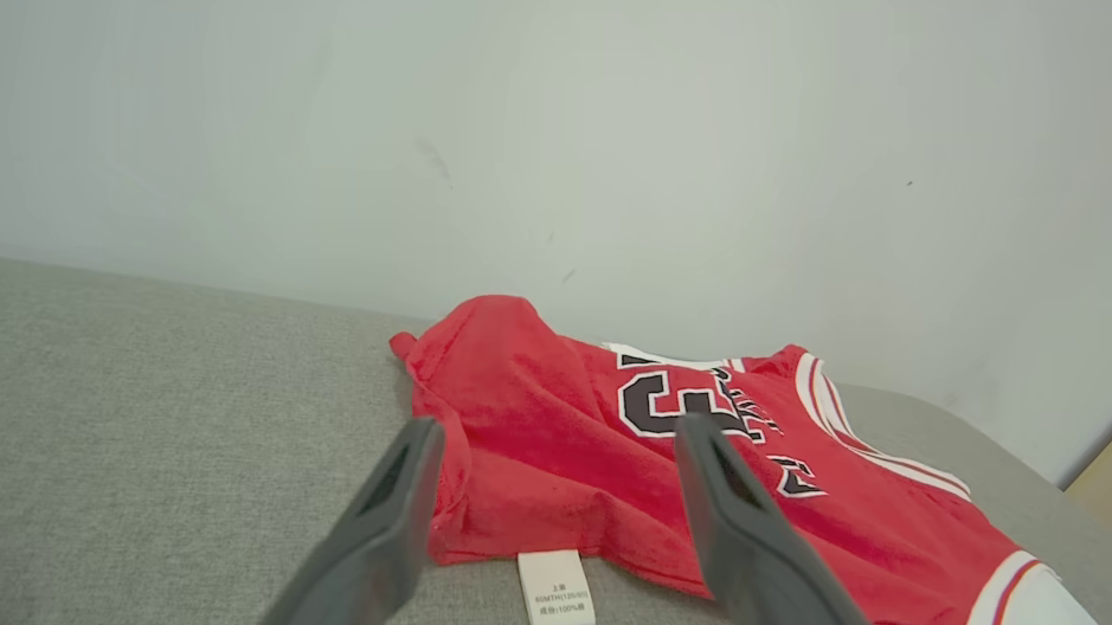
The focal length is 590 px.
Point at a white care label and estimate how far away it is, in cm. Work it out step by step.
Location: (558, 597)
Edge pixels: (525, 596), (587, 584)
Size in the image = √((587 − 525)² + (596 − 584)²) = 63 px
True size ≈ 2.5 cm
Distance from the camera = focal length × true size ÷ size in the image = 590 × 2.5 ÷ 63 = 23.4 cm
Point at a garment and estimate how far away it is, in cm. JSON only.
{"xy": [558, 407], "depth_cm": 27.1}
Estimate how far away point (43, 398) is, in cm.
22.7
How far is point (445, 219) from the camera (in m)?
0.55
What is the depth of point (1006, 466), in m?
0.52
